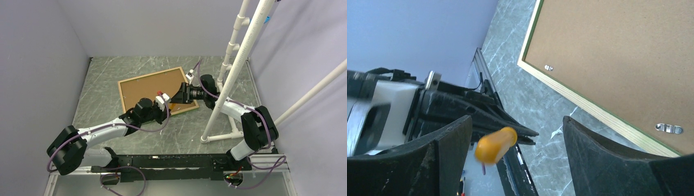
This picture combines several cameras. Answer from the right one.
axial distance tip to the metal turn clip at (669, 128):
0.01 m
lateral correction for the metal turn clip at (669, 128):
right
